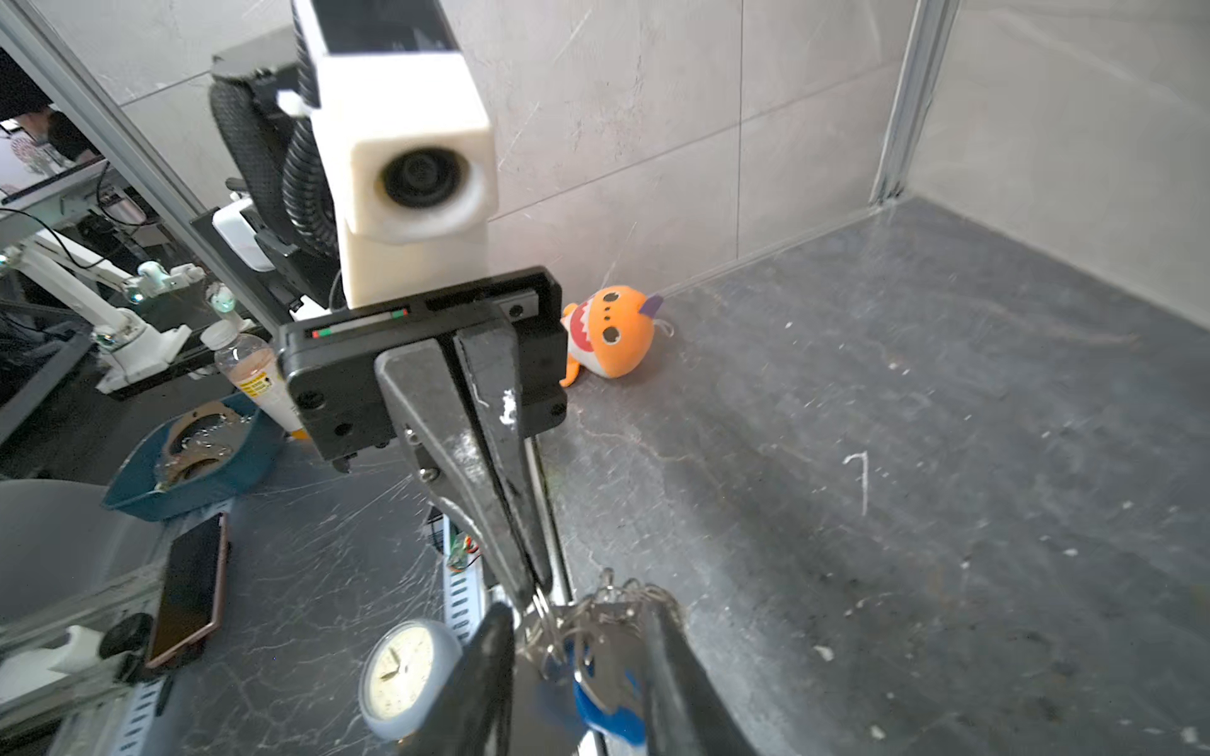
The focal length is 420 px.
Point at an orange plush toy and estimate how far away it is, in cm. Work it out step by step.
Position in the image: (611, 324)
Edge pixels: (610, 377), (612, 286)
Size in pixels = sqrt((612 - 610)^2 + (377 - 286)^2) = 91 px
True size: about 11.6 cm
Depth = focal length * true size / size in pixels = 420 * 11.6 / 91 = 53.5 cm
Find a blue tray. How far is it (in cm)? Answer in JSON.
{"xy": [132, 494], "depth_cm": 64.9}
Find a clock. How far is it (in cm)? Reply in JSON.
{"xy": [413, 657], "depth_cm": 38.0}
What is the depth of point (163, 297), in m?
0.95
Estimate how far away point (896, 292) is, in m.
0.58
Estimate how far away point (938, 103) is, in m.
0.65
